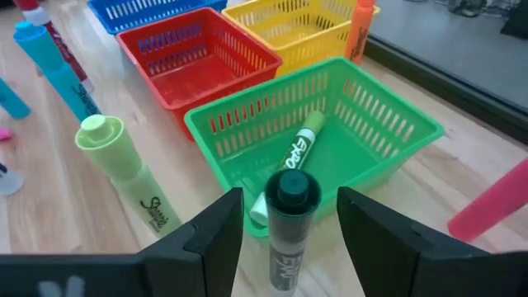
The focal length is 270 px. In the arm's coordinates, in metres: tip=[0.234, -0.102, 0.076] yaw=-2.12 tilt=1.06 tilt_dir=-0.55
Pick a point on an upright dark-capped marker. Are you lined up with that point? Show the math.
Upright dark-capped marker: pixel (290, 227)
Going straight down, the gripper lands at: (279, 267)
Error right in the picture ~ -0.002 m
Error up in the picture ~ -0.019 m (measured in the arm's xy plane; from this camera angle, the point appears above the landing spot)
Picture right, in the arm's axes = (cos(yaw), sin(yaw)) = (cos(-2.12), sin(-2.12)) = (-0.522, -0.853)
Picture up, in the arm's axes = (-sin(yaw), cos(yaw)) = (0.853, -0.522)
Move = error right * picture right + error up * picture up = -0.002 * (-0.522, -0.853) + (-0.019) * (0.853, -0.522) = (-0.015, 0.012) m
New position = tip + move = (0.234, -0.102) + (-0.015, 0.012) = (0.219, -0.090) m
Distance to move = sqrt((-0.015)**2 + 0.012**2) = 0.019 m
Lined up (within 0.02 m)? 0.019 < 0.02, so yes
